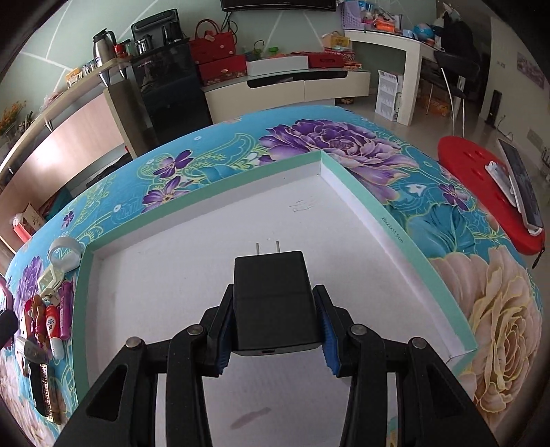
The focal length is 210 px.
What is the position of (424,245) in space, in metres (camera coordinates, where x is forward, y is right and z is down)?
(0.155, 0.135, 0.008)

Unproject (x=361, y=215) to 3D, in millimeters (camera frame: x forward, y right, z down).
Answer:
(180, 79, -19)

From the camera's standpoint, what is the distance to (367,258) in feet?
0.518

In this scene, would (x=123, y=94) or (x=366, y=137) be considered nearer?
(x=366, y=137)

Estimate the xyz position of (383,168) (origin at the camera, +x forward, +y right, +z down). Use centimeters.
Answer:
(22.2, 13.4, -8.3)

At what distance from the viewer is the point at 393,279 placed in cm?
14.3

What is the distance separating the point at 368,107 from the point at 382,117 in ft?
0.770

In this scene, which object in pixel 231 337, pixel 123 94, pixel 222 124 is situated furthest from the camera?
pixel 123 94

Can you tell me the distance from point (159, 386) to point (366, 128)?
0.421 m

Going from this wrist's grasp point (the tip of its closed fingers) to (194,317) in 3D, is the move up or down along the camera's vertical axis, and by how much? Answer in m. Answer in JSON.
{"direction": "down", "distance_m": 0.025}

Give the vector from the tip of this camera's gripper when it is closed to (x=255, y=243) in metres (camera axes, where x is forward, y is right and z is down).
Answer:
(0.051, -0.017, -0.031)

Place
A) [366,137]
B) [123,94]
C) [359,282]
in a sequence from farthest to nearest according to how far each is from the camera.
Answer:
[123,94] → [366,137] → [359,282]

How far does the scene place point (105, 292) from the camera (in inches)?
6.50

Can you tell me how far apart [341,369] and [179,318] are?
0.131 metres

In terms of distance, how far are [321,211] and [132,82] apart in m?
1.485

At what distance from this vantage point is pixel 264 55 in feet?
3.675

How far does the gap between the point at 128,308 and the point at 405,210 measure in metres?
0.284

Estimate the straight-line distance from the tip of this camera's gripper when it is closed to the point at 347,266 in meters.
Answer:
0.064

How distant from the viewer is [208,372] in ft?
0.206

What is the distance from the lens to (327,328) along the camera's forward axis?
0.083 metres

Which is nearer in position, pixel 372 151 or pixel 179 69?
pixel 372 151

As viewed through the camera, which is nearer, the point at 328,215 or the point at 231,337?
the point at 231,337

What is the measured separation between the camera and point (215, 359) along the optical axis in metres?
0.065

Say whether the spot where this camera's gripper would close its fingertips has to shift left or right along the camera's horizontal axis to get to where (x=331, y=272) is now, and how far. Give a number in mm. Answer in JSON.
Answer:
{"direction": "right", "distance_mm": 43}

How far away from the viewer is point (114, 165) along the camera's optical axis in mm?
810

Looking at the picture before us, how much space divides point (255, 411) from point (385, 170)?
0.885ft

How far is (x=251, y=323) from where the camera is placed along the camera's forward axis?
0.290ft
